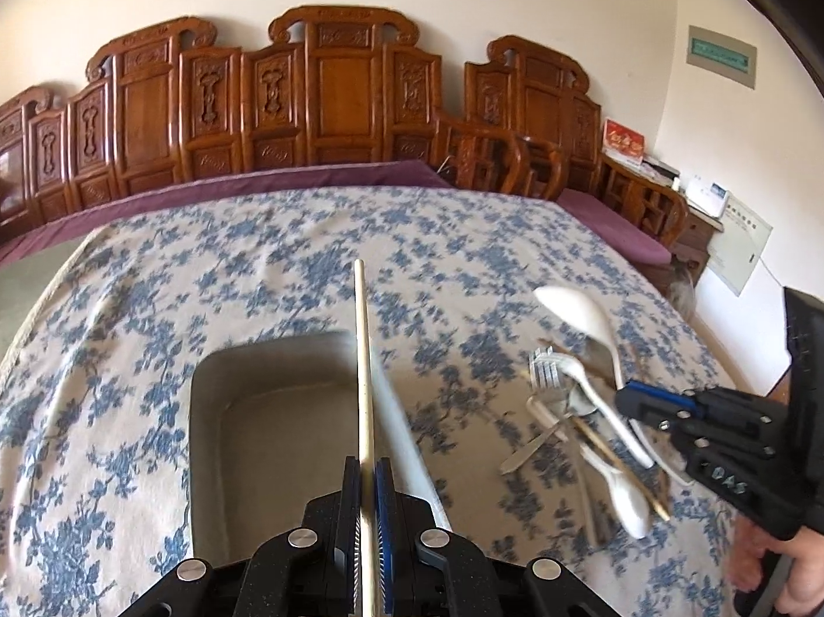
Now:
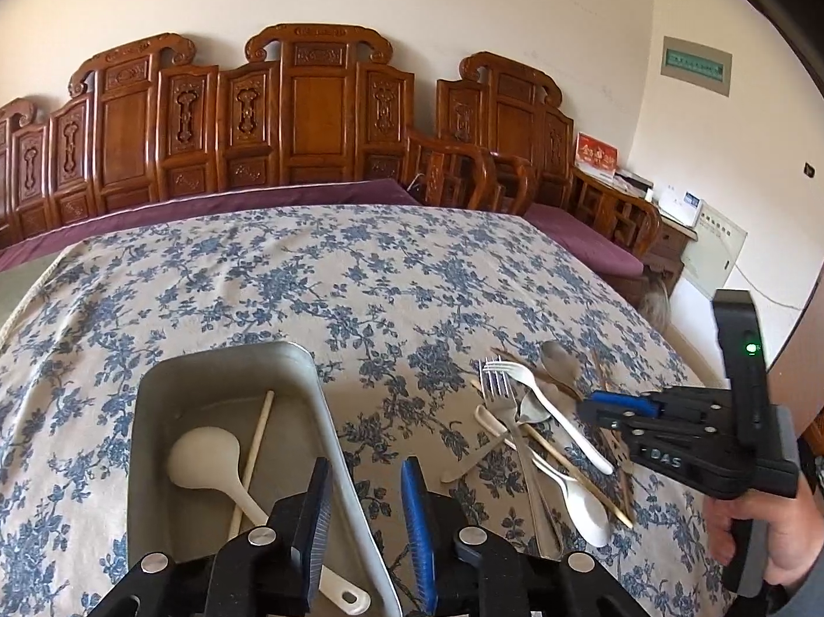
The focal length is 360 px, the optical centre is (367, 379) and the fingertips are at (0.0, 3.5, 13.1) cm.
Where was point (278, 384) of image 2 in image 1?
[337, 373]
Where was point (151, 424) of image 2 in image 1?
[204, 416]
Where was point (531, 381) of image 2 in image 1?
[580, 373]
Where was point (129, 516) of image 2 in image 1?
[185, 512]
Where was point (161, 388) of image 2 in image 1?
[213, 379]
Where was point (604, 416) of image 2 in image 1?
[650, 412]
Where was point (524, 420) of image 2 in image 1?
[573, 412]
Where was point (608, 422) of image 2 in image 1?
[655, 420]
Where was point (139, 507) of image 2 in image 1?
[198, 503]
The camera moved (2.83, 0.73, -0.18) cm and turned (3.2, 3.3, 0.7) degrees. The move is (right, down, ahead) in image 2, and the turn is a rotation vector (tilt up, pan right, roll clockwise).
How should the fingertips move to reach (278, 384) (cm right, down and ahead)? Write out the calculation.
Same point in image 1: (337, 373)
Lens distortion: small
Without the rotation = (337, 373) rotated by (-3.2, -3.3, -0.7) degrees = (316, 394)
Disparity in x = 316 − 278 = 38 px
Pixels from centre = 316 − 367 = -51 px
Depth = (focal length × move right − pixels from centre × move ahead) ÷ disparity = (360 × 2.83 − (-51) × (-0.18)) ÷ 38 = (1018.8 − 9.18) ÷ 38 = 1009.62 ÷ 38 = 26.6 cm
Right of the camera ≈ -6.8 cm
Down from the camera ≈ 0.4 cm
From the fingertips = (right, down, depth) − fingertips = (-6.8, 0.4, 26.6) − (0.0, 3.5, 13.1) = (-6.8, -3.1, 13.5) cm
Is that point where the fingertips would close? no
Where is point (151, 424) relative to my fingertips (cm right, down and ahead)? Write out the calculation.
Same point in image 1: (204, 416)
Lens distortion: too large to triangulate
Estimated depth ≈ 21.0 cm
Right of the camera ≈ -14.7 cm
Down from the camera ≈ 3.1 cm
From the fingertips = (right, down, depth) − fingertips = (-14.7, 3.1, 21.0) − (0.0, 3.5, 13.1) = (-14.7, -0.4, 7.9) cm
Is that point where the fingertips would close? no
